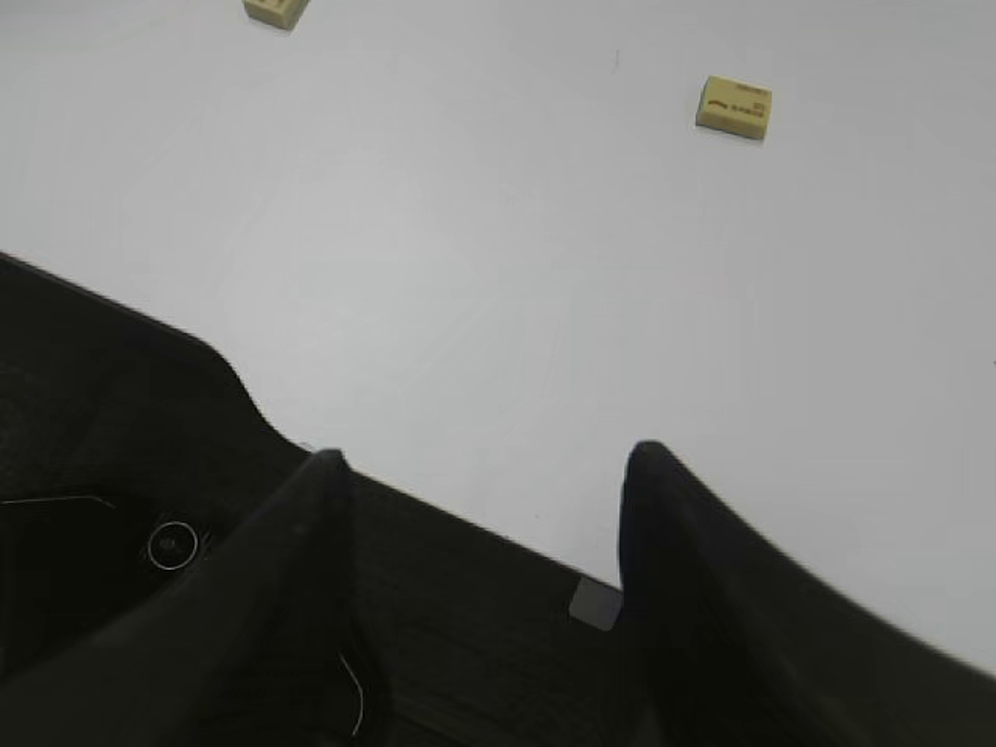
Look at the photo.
Question: distance left right from fingers to the eraser at pixel (735, 108)?
Answer: 0.119 metres to the right

Question: What depth would a depth sensor at the camera report for the eraser at pixel (735, 108)?
Answer: 0.360 metres

